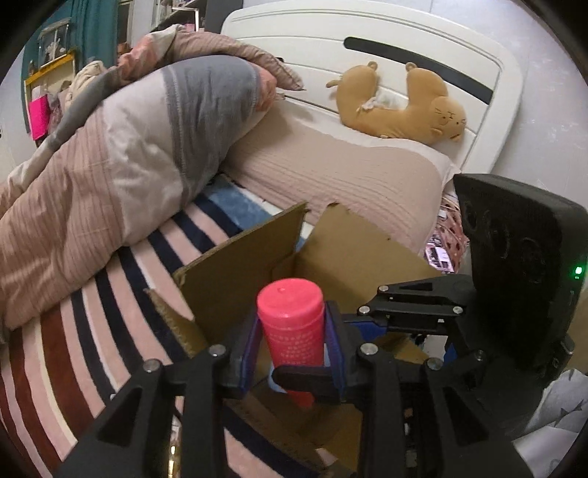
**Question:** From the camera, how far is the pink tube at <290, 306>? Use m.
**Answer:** 0.095

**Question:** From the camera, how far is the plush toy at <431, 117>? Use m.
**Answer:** 0.442

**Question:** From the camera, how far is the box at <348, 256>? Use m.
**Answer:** 0.224

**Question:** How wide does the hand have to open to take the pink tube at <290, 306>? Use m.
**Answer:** 0.029

